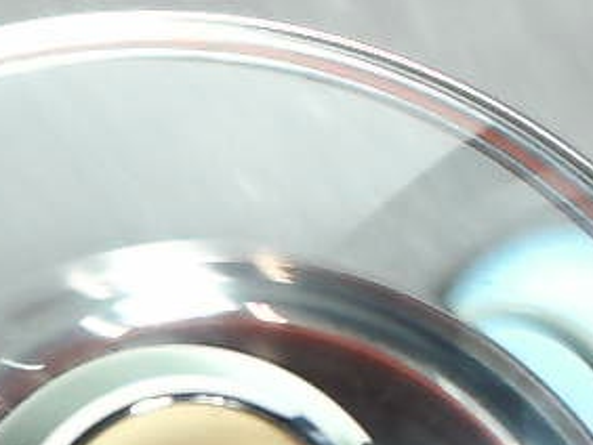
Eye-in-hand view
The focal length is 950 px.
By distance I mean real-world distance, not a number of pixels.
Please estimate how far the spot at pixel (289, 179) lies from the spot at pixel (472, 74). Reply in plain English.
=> Just about 13.1 centimetres.
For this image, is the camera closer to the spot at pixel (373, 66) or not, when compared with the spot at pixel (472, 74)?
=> yes
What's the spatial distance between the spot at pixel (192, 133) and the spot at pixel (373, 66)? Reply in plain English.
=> ~35.7 centimetres
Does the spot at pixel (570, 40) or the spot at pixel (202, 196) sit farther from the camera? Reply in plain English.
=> The farther one is the spot at pixel (570, 40).
